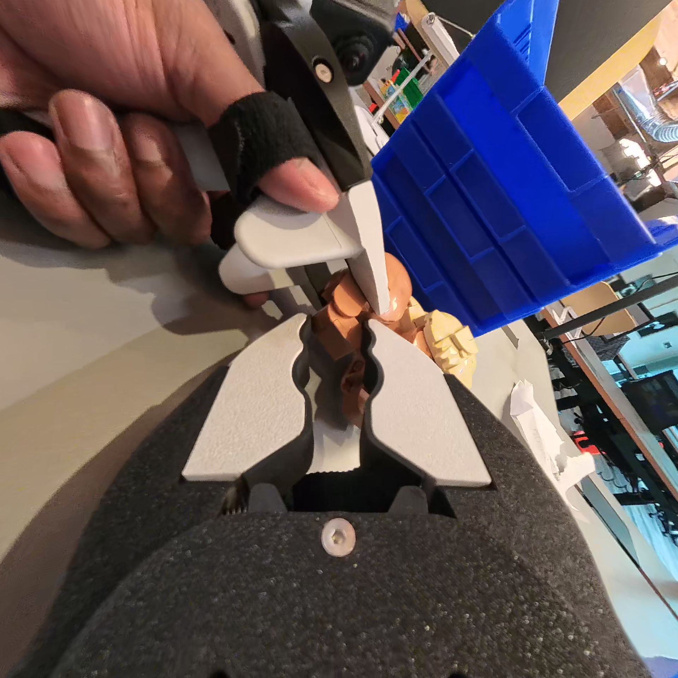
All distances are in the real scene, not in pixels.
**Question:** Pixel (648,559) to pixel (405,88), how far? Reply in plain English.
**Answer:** Estimated: 90 inches.

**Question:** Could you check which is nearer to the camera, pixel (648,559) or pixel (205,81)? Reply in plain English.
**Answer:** Pixel (205,81) sits closer.

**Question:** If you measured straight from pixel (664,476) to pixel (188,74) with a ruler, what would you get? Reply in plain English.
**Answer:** It's about 108 inches.

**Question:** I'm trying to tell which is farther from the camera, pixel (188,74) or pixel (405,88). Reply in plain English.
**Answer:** Pixel (405,88) sits farther back.

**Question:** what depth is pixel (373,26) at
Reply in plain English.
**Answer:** Pixel (373,26) sits about 6 inches away.

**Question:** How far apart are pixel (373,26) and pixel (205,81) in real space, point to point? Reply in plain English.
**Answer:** Around 5 inches.

